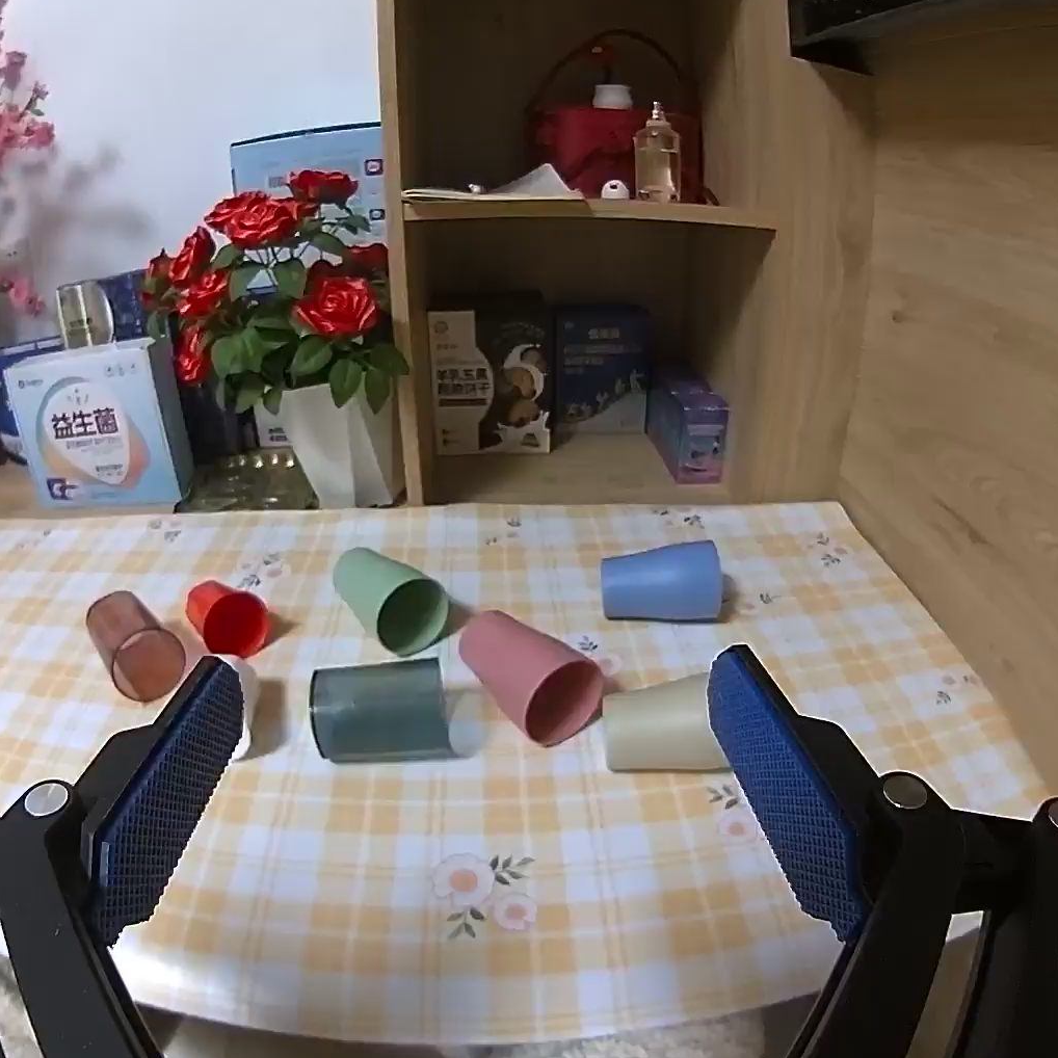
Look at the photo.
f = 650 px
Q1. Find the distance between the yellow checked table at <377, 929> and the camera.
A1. 30.9 cm

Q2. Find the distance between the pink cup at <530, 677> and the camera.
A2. 41.7 cm

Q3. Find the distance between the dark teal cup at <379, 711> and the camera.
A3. 40.6 cm

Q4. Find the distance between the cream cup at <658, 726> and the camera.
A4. 38.6 cm

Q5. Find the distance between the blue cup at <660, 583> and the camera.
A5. 53.4 cm

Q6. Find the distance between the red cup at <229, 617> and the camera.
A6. 52.7 cm

